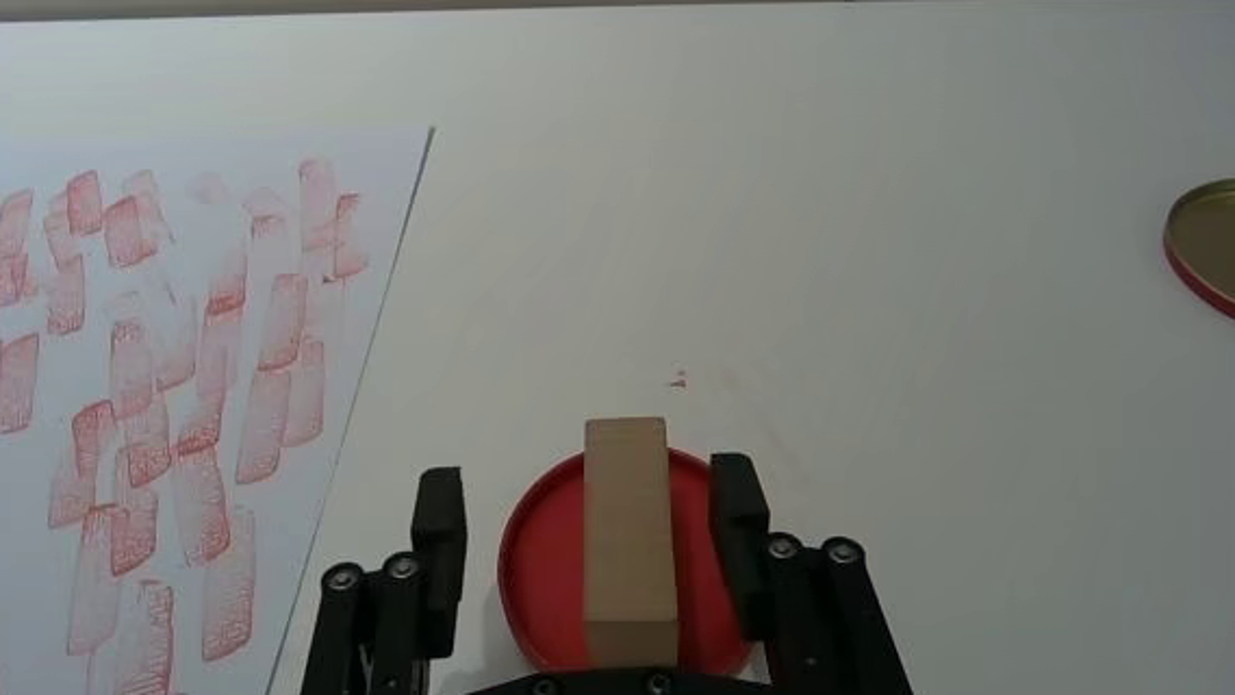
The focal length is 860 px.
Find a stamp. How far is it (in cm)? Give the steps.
Pixel: (626, 563)
Edges: (584, 541), (671, 541)
Span in pixels = 671 - 584 = 87 px
True span ≈ 1.7 cm
Depth = focal length * true span / span in pixels = 860 * 1.7 / 87 = 16.8 cm
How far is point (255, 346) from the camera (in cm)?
27.2
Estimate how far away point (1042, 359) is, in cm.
24.3
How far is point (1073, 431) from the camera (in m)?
0.226
